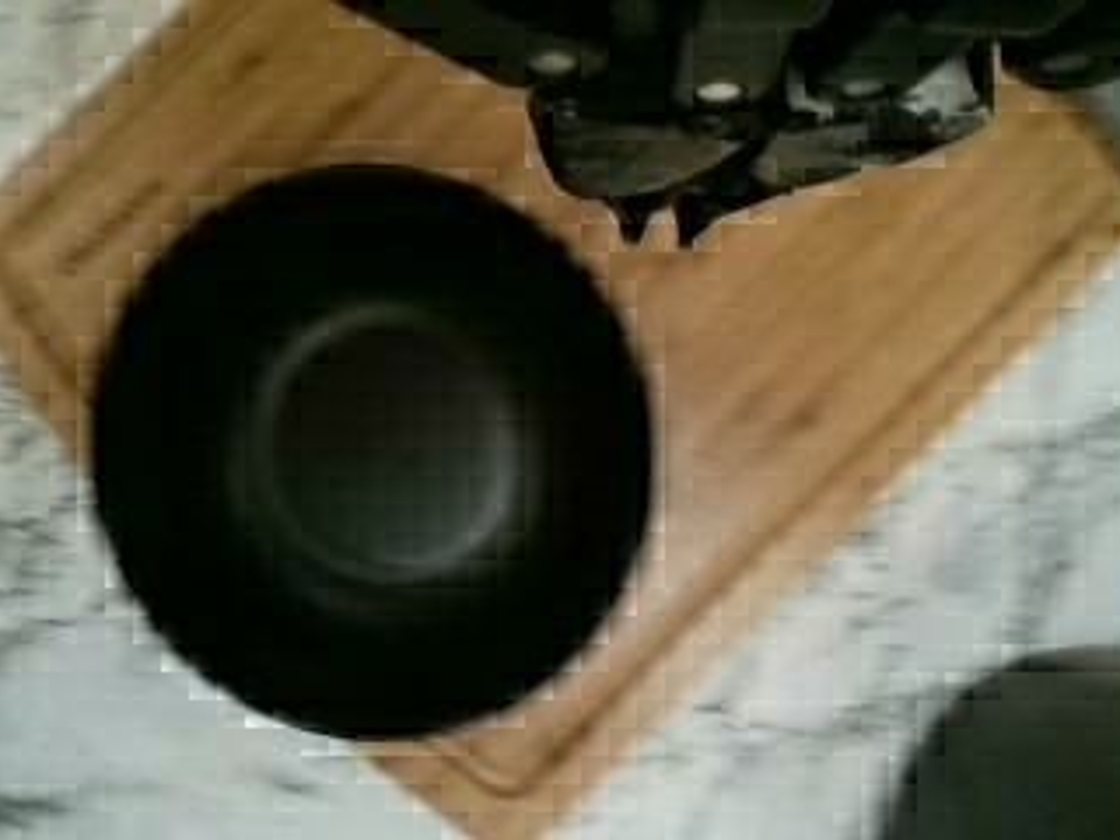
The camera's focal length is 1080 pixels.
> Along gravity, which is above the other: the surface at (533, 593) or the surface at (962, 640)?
The surface at (533, 593).
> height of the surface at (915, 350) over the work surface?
15 millimeters.
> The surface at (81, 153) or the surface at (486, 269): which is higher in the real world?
The surface at (486, 269).
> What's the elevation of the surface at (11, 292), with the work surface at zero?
18 millimeters.
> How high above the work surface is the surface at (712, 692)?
0 millimeters.
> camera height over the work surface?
399 millimeters.
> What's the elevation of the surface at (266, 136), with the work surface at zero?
17 millimeters.
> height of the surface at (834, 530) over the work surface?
16 millimeters.
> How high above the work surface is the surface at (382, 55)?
15 millimeters.
